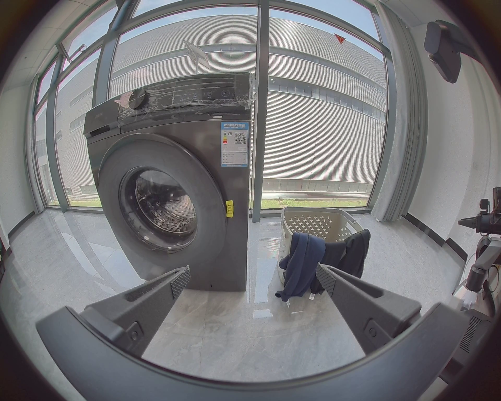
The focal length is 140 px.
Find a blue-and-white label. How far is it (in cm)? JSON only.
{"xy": [233, 131], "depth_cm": 29.7}
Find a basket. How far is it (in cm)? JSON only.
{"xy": [331, 224], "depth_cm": 70.2}
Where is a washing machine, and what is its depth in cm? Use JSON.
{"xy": [167, 145], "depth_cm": 26.6}
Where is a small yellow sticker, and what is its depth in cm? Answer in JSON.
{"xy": [228, 202], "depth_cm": 37.3}
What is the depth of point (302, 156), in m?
1.119
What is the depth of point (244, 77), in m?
0.244
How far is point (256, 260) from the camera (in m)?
0.786
